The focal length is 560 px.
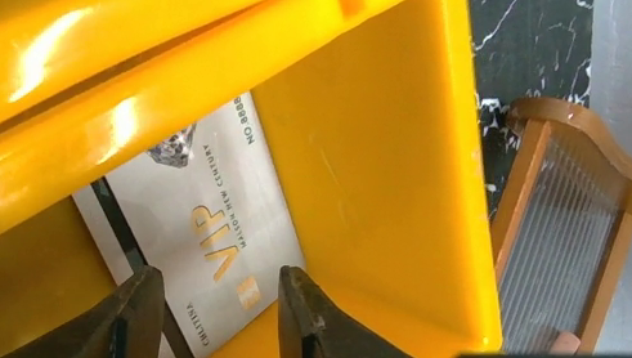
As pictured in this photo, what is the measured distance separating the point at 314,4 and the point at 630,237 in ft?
1.289

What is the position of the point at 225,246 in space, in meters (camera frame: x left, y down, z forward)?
(0.029, 0.022, 0.176)

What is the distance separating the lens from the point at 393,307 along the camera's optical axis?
17.8 centimetres

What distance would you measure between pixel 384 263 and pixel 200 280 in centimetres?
5.7

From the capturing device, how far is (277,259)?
0.634ft

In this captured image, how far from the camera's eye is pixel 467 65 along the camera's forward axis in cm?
12.8

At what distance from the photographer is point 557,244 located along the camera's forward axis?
367 millimetres

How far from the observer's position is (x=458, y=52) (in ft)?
0.406

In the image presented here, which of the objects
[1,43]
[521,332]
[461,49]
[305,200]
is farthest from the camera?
[521,332]

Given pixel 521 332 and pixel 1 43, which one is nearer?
pixel 1 43

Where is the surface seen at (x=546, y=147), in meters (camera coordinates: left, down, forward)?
(-0.120, -0.016, 0.313)

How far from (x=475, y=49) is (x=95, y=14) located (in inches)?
9.39

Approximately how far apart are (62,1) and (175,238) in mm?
106

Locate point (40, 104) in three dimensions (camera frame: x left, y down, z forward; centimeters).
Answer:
(3.4, -0.9, 6.6)

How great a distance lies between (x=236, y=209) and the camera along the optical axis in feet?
0.576

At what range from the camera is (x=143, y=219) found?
154mm

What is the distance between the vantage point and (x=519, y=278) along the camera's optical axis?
1.111 ft

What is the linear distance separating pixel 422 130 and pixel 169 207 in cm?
7.4

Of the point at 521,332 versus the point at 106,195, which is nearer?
the point at 106,195

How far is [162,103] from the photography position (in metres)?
0.075

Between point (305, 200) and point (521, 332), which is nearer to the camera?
point (305, 200)

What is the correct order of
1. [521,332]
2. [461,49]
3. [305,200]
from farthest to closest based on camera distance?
[521,332]
[305,200]
[461,49]
